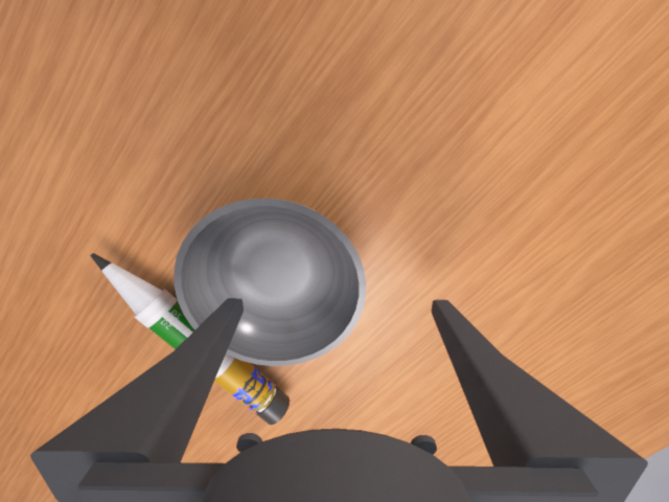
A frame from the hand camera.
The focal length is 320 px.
Operator: What's the distance to the marker at (177, 328) from the camera position (centimetres)? Tell me briefly.
Robot: About 15.1 cm from the camera.
Operator: Give me the depth of the bowl at (273, 279). Give it in centimetres. Tell me briefly.
Robot: Looks like 15.6 cm.
Operator: distance camera the spot at pixel (536, 348)
Give it in centimetres. Tell me briefly.
Robot: It's roughly 18.0 cm from the lens.
